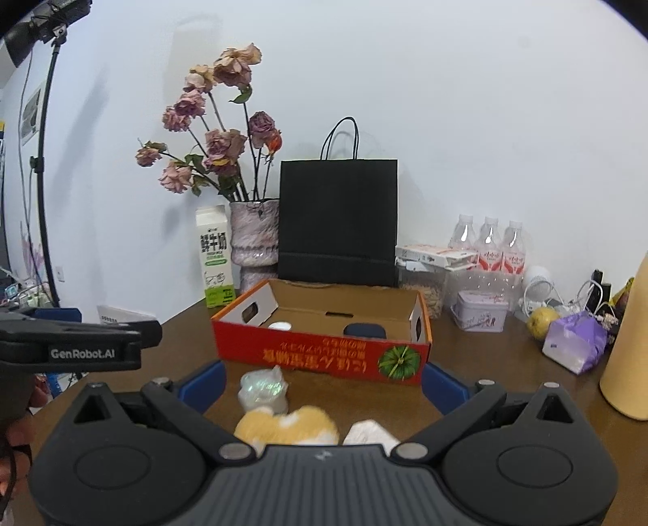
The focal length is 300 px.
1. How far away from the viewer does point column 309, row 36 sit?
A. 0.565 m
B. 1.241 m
A. 0.565 m
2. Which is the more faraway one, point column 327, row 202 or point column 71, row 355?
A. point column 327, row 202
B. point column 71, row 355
A. point column 327, row 202
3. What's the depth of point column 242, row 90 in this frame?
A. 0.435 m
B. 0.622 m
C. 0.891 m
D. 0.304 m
A. 0.435 m
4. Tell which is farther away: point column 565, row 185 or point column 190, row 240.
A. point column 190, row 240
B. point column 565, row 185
A. point column 190, row 240
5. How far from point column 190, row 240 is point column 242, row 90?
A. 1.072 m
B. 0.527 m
B. 0.527 m
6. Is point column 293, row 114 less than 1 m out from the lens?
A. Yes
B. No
A. Yes
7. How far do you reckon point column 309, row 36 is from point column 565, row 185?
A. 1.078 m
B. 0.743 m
B. 0.743 m
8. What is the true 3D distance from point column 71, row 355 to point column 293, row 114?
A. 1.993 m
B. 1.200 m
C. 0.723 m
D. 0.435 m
C. 0.723 m
